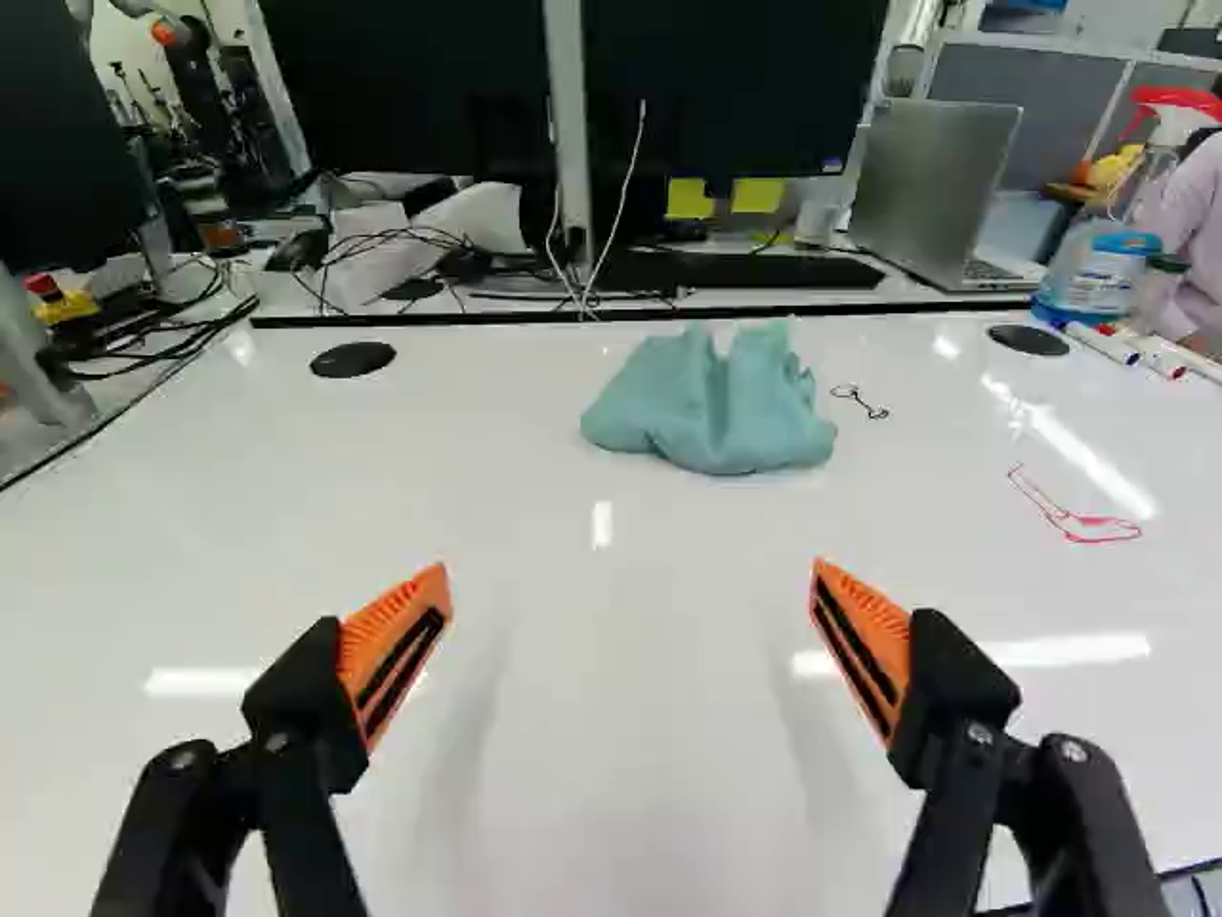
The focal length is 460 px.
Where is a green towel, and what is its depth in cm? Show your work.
Position in the image: (716, 402)
Opposite edges: (589, 406), (816, 395)
Apparent size = √((816 - 589)² + (406 - 395)²) = 227 px
Real size ≈ 21.7 cm
Distance = focal length × real size / apparent size = 460 × 21.7 / 227 = 44.0 cm
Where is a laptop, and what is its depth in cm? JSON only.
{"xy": [936, 191], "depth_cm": 66.5}
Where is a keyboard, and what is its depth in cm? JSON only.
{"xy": [745, 274], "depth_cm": 69.8}
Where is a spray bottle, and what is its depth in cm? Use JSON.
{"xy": [1098, 258], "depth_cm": 55.4}
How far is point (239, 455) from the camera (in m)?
0.363
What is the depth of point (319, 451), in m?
0.372
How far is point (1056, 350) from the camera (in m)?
0.550
